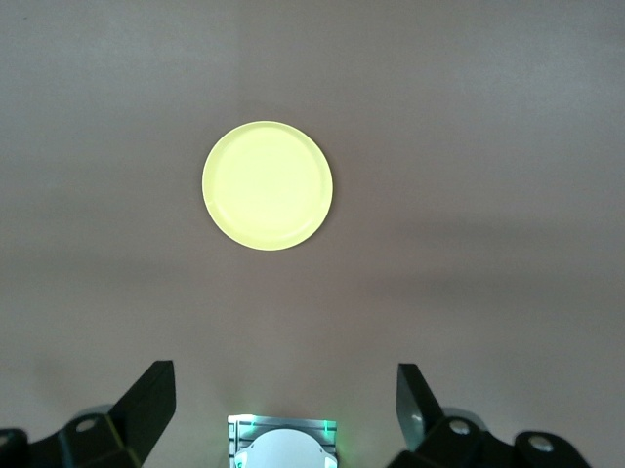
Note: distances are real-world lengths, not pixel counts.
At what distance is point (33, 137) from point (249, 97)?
0.32 metres

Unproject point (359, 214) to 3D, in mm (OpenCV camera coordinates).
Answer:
(67, -32, 563)

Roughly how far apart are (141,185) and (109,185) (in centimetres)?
4.7

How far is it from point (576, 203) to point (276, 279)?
0.46 metres

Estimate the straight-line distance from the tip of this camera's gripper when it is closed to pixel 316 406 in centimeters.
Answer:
55.7

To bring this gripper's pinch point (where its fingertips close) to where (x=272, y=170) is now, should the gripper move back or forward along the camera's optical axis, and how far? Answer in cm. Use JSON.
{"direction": "forward", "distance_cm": 37.9}

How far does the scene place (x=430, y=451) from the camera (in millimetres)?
95

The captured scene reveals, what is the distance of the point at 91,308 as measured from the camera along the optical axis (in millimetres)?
616

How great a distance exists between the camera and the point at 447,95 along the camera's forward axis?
1.681 feet

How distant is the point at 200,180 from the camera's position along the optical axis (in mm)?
553

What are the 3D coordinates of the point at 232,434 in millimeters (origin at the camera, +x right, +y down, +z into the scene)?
(-150, 364, 686)

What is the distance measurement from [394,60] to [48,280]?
0.62 meters

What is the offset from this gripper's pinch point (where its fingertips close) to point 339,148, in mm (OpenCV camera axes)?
(45, -183, 372)

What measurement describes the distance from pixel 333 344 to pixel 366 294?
0.10 metres

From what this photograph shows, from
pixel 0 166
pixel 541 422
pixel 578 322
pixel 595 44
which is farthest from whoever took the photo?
pixel 541 422

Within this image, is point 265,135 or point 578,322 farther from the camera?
point 578,322

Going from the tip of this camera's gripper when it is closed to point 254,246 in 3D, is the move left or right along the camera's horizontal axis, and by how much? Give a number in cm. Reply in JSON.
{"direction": "left", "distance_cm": 8.0}

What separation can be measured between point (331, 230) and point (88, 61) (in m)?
0.41

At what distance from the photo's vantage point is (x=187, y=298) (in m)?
0.61

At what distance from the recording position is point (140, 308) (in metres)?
0.61

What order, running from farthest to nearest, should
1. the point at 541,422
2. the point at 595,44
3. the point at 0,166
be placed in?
1. the point at 541,422
2. the point at 0,166
3. the point at 595,44

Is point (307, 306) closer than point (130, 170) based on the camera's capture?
No

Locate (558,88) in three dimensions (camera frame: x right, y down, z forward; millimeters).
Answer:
(330, -200, 507)

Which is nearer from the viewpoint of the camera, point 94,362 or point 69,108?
point 69,108

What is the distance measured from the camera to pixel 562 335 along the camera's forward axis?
2.023ft

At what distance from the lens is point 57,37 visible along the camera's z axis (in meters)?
0.50

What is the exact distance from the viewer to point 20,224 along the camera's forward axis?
22.66 inches
